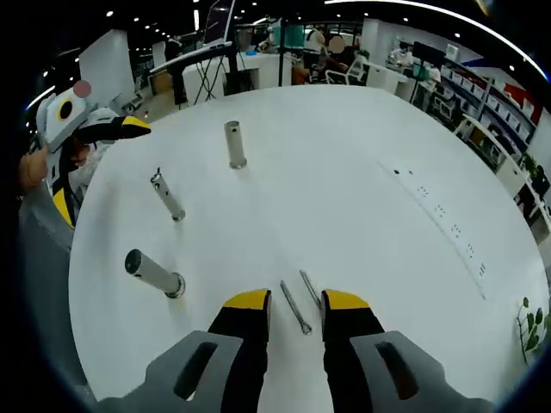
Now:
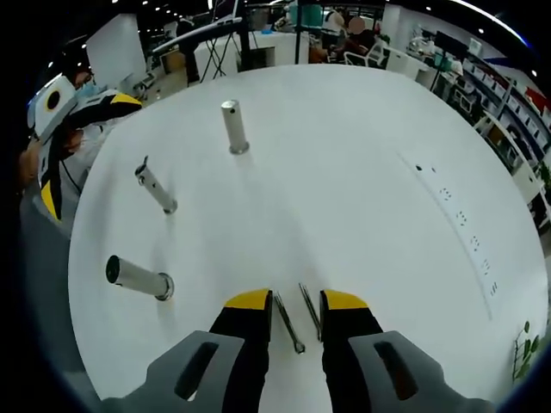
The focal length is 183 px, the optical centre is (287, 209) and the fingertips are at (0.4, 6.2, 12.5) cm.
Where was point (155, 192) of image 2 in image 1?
[166, 199]
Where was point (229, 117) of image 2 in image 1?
[231, 135]
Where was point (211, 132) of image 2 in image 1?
[209, 151]
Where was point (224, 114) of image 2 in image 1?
[226, 132]
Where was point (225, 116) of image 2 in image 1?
[228, 135]
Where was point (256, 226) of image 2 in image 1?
[258, 230]
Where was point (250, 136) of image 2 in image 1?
[247, 153]
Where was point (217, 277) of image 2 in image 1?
[226, 274]
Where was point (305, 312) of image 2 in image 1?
[308, 296]
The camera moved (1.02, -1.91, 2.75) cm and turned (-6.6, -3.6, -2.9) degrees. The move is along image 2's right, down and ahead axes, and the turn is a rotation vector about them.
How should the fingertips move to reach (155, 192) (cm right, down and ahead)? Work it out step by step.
Match in image 1: (166, 199)
Lens distortion: too large to triangulate
Depth by eye ~ 13.6 cm
Right of the camera ~ -12.2 cm
Down from the camera ~ -1.6 cm
Offset = (right, down, depth) - fingertips = (-12.2, -1.6, 13.6) - (0.4, 6.2, 12.5) = (-12.6, -7.8, 1.1) cm
Between the fingers? no
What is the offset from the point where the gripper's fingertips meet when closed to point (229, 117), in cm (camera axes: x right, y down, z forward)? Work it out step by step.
Match in image 1: (231, 135)
Lens distortion: too large to triangulate
Depth by eye ~ 16.8 cm
Right of the camera ~ -6.1 cm
Down from the camera ~ -9.8 cm
Offset = (right, down, depth) - fingertips = (-6.1, -9.8, 16.8) - (0.4, 6.2, 12.5) = (-6.5, -16.0, 4.3) cm
Between the fingers? no
